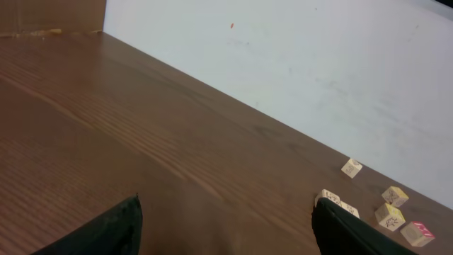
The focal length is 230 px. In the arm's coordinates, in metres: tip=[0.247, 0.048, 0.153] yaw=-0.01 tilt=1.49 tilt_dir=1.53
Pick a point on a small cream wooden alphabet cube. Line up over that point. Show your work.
Small cream wooden alphabet cube: pixel (389, 215)
Spot straight below the gripper: below the picture
Offset right in the picture ≈ 0.365 m
Offset up in the picture ≈ 0.202 m
Picture right, in the arm's axes = (cos(yaw), sin(yaw)) = (cos(-0.01), sin(-0.01)) = (1.000, -0.010)
Picture up, in the arm's axes = (-sin(yaw), cos(yaw)) = (0.010, 1.000)
Move = offset right · picture right + offset up · picture up = 0.365 · (1.000, -0.010) + 0.202 · (0.010, 1.000) = (0.367, 0.198) m
Goal = tip + move = (0.247, 0.048) + (0.367, 0.198) = (0.614, 0.246) m
Length of the move = √(0.367² + 0.198²) = 0.417 m
Already lined up (within 0.02 m)? 0.417 ≥ 0.02, so no
